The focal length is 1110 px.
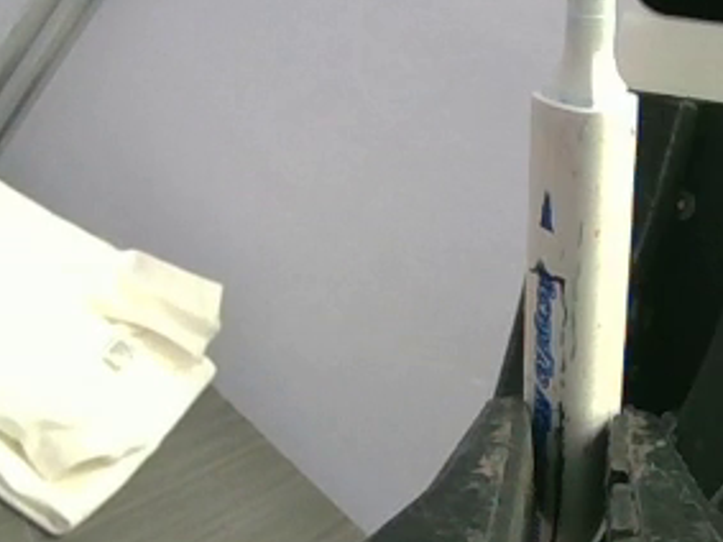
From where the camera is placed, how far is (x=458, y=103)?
0.78 meters

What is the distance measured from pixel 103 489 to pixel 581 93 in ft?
1.92

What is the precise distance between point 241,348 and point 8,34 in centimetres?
29.4

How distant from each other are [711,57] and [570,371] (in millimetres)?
93

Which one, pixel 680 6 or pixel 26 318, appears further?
pixel 26 318

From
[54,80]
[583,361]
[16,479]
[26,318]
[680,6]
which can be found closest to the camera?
[583,361]

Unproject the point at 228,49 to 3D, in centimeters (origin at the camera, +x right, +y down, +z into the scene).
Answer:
(-9.2, -16.3, 85.4)

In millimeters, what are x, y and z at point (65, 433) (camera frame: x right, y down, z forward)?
(-161, 91, 658)

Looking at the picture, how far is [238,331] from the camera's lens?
0.87 metres

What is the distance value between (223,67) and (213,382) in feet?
0.77

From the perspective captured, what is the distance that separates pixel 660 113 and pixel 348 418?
2.189ft

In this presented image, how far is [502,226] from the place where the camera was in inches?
30.48

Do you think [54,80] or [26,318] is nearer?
[26,318]

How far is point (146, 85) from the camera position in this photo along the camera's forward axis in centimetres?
88.4

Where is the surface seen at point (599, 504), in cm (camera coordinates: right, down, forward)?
(3.0, 3.0, 13.6)

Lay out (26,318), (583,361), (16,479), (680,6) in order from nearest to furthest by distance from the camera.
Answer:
(583,361), (680,6), (16,479), (26,318)

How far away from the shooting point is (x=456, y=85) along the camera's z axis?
782 mm

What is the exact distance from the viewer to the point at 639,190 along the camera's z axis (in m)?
0.18

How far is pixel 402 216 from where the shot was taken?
31.68 inches

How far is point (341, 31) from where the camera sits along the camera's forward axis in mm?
815

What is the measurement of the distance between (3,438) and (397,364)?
27.8cm

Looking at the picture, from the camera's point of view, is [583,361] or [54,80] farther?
[54,80]

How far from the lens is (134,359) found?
0.77 metres
